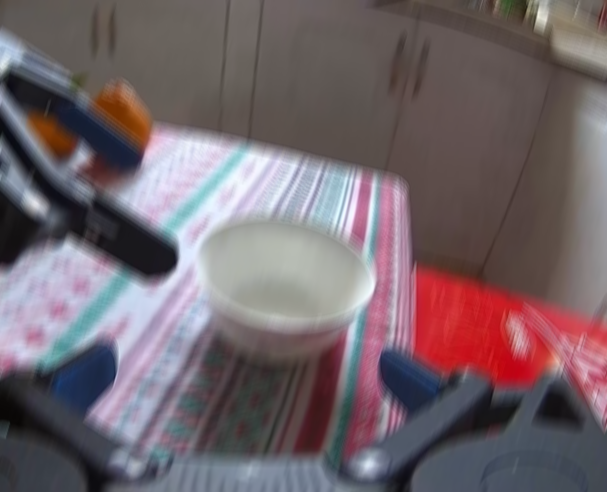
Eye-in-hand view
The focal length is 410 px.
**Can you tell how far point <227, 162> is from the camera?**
~0.476 m

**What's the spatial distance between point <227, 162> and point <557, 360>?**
~0.413 m

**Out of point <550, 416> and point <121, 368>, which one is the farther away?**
Point <121, 368>

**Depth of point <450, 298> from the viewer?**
~0.344 m

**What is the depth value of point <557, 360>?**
~0.296 m

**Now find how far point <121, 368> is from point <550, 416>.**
~0.220 m

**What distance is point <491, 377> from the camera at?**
~0.273 m

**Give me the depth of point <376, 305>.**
~0.308 m

